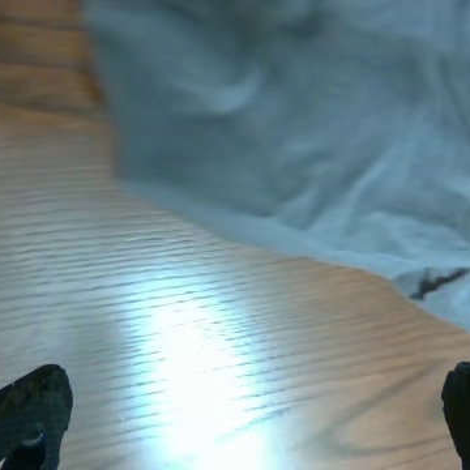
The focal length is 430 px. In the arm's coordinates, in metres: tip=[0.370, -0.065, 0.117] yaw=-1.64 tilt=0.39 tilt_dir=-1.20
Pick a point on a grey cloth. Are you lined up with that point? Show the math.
Grey cloth: pixel (422, 142)
Where the gripper would land: (167, 233)
Error right in the picture ~ 0.143 m
Error up in the picture ~ 0.042 m
Picture right, in the arm's axes = (cos(yaw), sin(yaw)) = (cos(-1.64), sin(-1.64)) = (-0.069, -0.998)
Picture up, in the arm's axes = (-sin(yaw), cos(yaw)) = (0.998, -0.069)
Move = error right * picture right + error up * picture up = 0.143 * (-0.069, -0.998) + 0.042 * (0.998, -0.069) = (0.032, -0.146) m
Goal = tip + move = (0.370, -0.065) + (0.032, -0.146) = (0.402, -0.211) m
Length of the move = sqrt(0.032**2 + (-0.146)**2) = 0.149 m
Lined up (within 0.02 m)? 0.149 >= 0.02, so no
